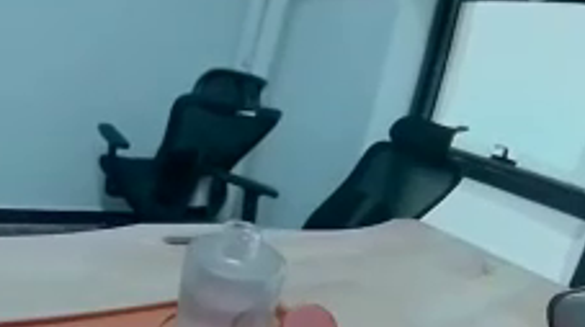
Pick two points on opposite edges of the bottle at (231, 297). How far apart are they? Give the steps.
Real size ≈ 5.8 cm
Opposite edges: (182, 291), (277, 303)
Apparent size = √((277 − 182)² + (303 − 291)²) = 96 px
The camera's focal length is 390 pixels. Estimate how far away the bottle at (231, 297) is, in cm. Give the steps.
Depth = focal length × real size ÷ apparent size = 390 × 5.8 ÷ 96 = 23.6 cm
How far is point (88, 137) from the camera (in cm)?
189.9
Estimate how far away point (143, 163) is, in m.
1.670
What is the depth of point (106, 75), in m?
1.872
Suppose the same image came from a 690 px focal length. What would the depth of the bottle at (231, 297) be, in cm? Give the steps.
Depth = focal length × real size ÷ apparent size = 690 × 5.8 ÷ 96 = 41.7 cm
